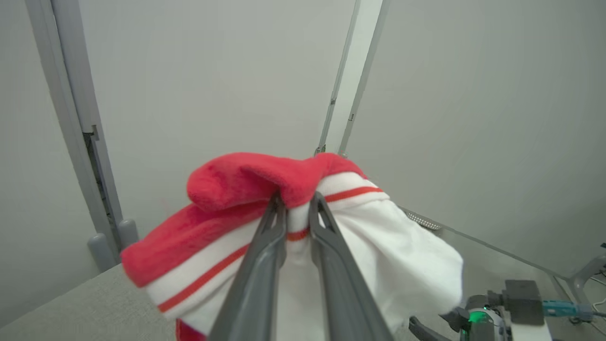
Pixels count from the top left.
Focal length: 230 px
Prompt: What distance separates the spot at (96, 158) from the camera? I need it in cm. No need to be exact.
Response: The spot at (96, 158) sits about 48 centimeters away.

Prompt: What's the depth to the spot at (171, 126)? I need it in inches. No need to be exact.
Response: Its depth is about 23 inches.

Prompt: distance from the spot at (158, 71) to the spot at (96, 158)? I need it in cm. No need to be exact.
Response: It comes to 23 centimeters.

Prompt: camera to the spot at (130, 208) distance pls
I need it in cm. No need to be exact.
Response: 59 centimeters from the camera.

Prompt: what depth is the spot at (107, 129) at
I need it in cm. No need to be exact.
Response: Estimated at 47 centimeters.

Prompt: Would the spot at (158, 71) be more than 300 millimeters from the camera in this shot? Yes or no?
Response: Yes

